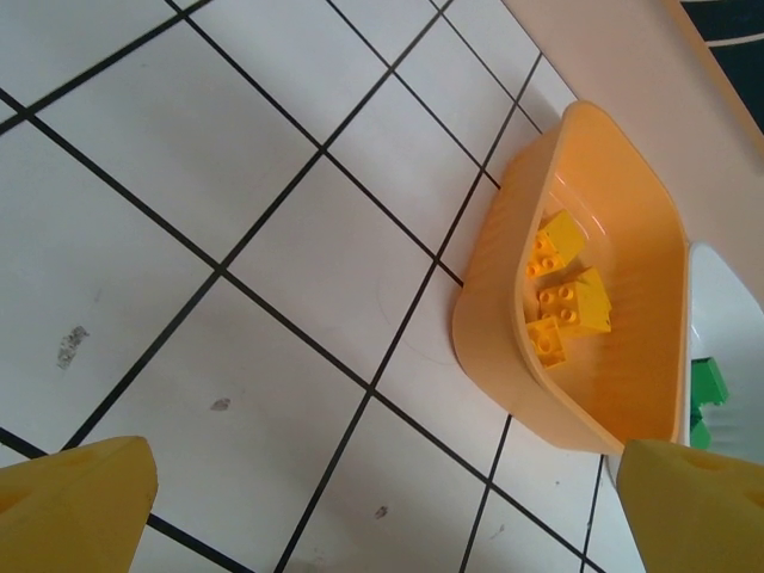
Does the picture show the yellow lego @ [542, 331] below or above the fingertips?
above

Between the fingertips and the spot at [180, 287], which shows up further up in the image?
the spot at [180, 287]

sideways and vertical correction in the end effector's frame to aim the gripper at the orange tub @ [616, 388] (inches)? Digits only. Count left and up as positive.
[-6.7, -5.7]

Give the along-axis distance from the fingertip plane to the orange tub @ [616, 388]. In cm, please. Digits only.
20.6

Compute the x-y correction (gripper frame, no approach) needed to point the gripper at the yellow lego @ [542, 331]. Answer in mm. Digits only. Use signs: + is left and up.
[-106, -93]

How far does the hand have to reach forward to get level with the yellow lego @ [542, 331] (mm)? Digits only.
202

